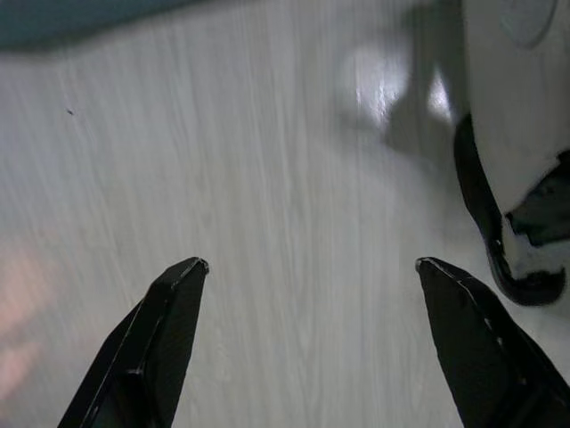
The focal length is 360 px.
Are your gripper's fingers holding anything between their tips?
No, nothing is between them.

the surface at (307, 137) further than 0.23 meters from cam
yes

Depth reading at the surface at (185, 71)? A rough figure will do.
about 0.42 meters

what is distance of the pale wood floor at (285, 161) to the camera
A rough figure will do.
about 0.44 meters

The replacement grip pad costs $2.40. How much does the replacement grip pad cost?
$2.40

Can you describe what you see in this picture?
Your two dark gripper fingers are open above a pale wood-grain surface, with a whitish object with black edging at the right and a dark greenish shape along the top left.

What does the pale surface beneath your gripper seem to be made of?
It seems to be made of wood or a wood-grain laminate.

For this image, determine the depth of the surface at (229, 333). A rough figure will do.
about 0.55 meters

